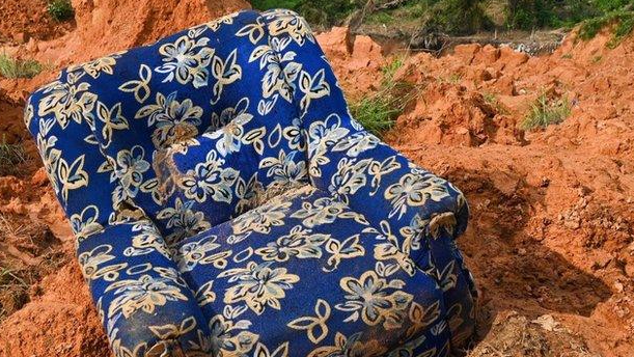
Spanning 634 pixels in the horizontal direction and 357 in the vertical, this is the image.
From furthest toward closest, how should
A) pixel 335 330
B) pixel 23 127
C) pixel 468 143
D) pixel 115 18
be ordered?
pixel 115 18 > pixel 23 127 > pixel 468 143 > pixel 335 330

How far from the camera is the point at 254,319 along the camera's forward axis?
2176 millimetres

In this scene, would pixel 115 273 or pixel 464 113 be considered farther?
pixel 464 113

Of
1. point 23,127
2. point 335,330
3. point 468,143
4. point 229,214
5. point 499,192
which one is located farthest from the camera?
point 23,127

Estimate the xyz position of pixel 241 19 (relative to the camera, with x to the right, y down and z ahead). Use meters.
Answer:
(-0.29, -0.61, 2.96)

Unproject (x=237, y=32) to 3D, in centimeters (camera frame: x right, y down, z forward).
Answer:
(-30, -55, 293)

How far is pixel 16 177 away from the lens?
501 cm

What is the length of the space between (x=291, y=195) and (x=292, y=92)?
384 millimetres

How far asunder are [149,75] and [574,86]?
6362mm

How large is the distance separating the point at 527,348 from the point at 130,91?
1.56 m

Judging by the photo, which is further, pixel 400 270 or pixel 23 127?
pixel 23 127

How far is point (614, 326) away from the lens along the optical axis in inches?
106

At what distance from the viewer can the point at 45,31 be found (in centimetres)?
1298

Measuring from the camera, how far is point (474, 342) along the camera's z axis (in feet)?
8.33

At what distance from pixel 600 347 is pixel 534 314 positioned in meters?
0.25

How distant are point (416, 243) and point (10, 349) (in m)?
1.36

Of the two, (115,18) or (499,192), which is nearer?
(499,192)

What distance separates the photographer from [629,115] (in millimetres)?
5797

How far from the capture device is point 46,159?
252 cm

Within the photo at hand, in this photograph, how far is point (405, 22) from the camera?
19.6 metres

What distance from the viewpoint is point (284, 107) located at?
9.41 feet

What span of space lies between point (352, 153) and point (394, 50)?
32.4 feet

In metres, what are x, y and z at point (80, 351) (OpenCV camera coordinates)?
(-0.76, 0.55, 2.48)
